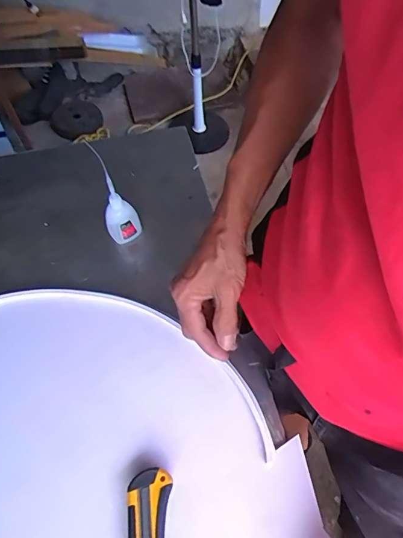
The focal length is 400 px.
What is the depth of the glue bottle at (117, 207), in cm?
51.1
